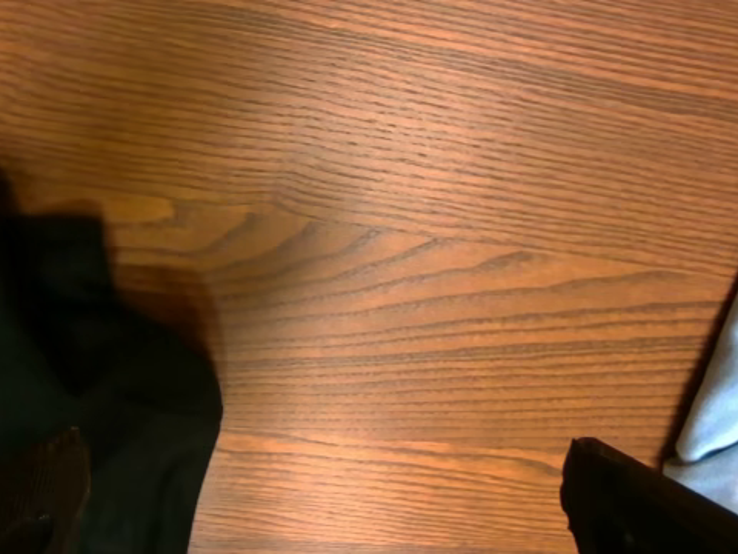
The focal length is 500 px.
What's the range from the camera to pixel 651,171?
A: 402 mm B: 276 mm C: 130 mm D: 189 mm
B

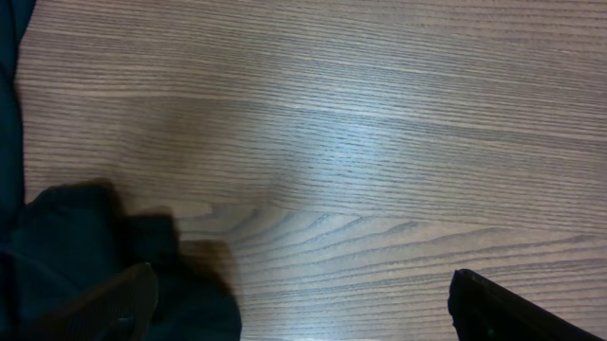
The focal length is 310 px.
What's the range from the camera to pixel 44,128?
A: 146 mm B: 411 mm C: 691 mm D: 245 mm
D

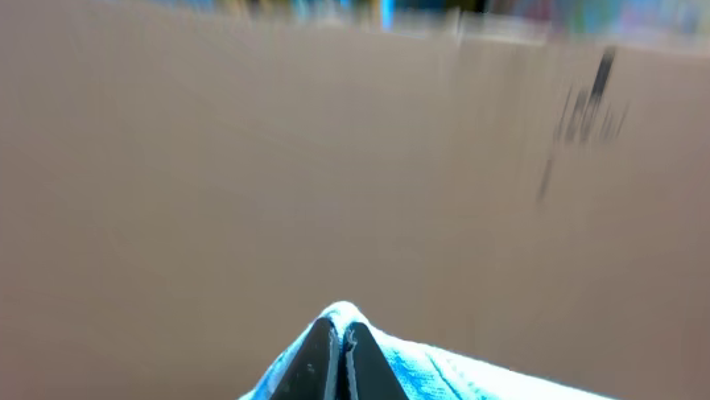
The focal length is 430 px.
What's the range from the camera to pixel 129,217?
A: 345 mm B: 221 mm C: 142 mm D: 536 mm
D

